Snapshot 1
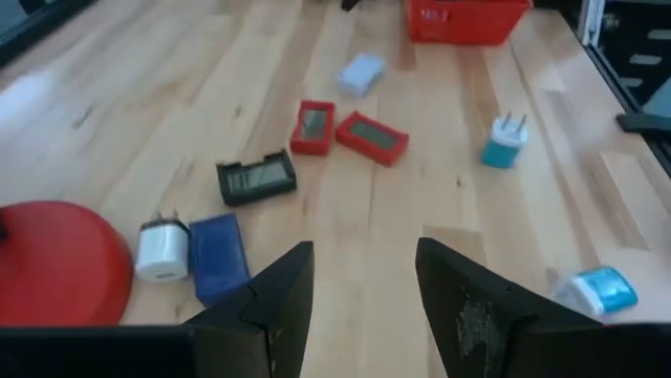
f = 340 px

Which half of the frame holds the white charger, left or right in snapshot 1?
left

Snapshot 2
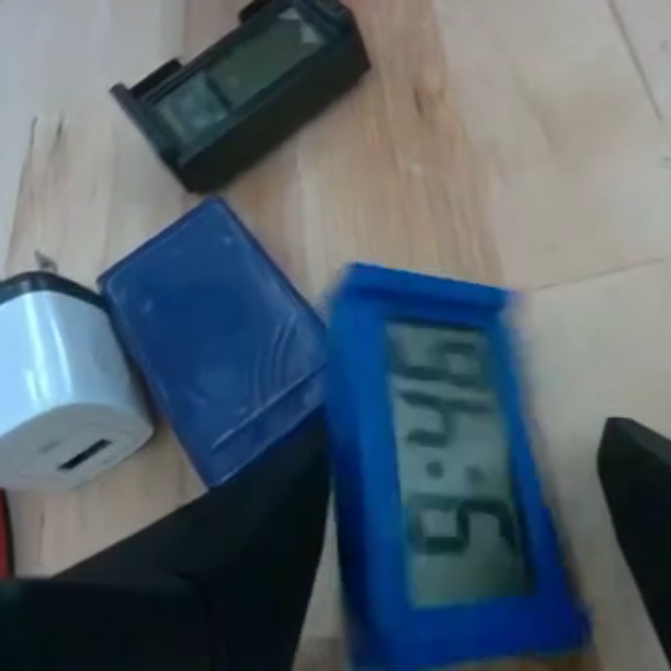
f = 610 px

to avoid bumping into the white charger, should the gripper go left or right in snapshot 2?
right

